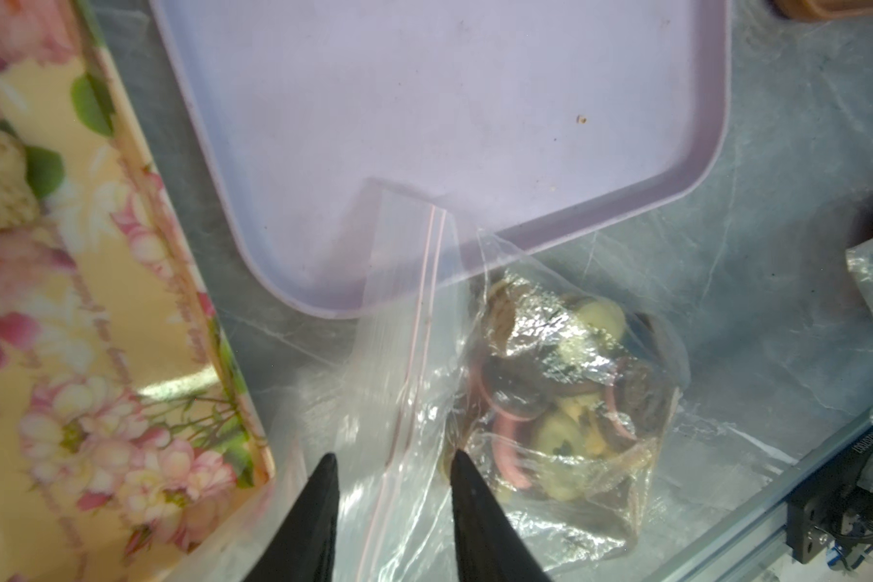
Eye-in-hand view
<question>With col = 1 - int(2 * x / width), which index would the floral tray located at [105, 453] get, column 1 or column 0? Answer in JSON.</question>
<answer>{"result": "column 1"}</answer>
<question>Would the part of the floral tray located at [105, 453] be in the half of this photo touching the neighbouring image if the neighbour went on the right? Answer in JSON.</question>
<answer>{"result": "no"}</answer>
